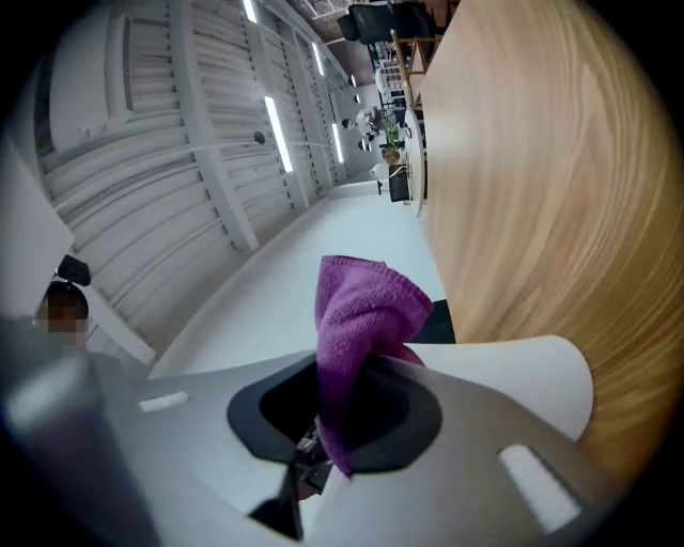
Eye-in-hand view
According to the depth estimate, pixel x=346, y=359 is 6.7 centimetres from the camera.
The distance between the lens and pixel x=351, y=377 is 6.8 centimetres.
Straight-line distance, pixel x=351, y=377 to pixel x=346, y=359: 1.1 centimetres.
